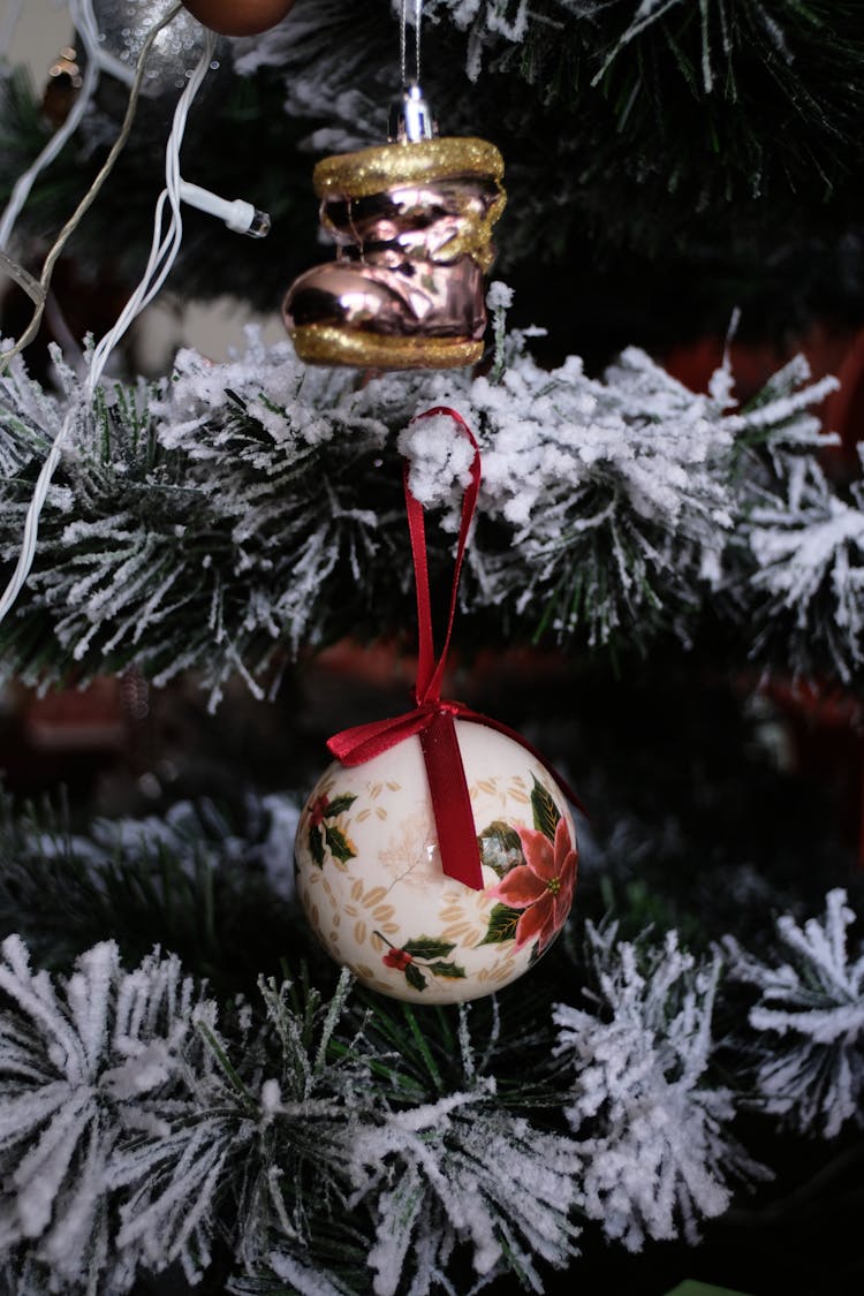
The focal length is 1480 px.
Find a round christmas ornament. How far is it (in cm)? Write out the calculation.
Location: (434, 833)
Edge pixels: (434, 999), (439, 408)
Apparent span = √((439 - 434)² + (999 - 408)²) = 591 px
Actual span ≈ 16.3 cm
Depth = focal length · actual span / apparent span = 1480 · 16.3 / 591 = 40.8 cm
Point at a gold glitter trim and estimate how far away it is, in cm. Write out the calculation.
Location: (381, 349)
Edge pixels: (292, 341), (482, 355)
Apparent span = √((482 - 292)² + (355 - 341)²) = 191 px
Actual span ≈ 4.5 cm
Depth = focal length · actual span / apparent span = 1480 · 4.5 / 191 = 34.9 cm
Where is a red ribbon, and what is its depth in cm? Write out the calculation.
Location: (431, 702)
Edge pixels: (431, 410), (451, 877)
Apparent span = √((451 - 431)² + (877 - 410)²) = 467 px
Actual span ≈ 12.9 cm
Depth = focal length · actual span / apparent span = 1480 · 12.9 / 467 = 40.9 cm
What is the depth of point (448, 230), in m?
0.353
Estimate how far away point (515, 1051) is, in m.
0.451
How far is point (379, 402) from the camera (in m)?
0.429
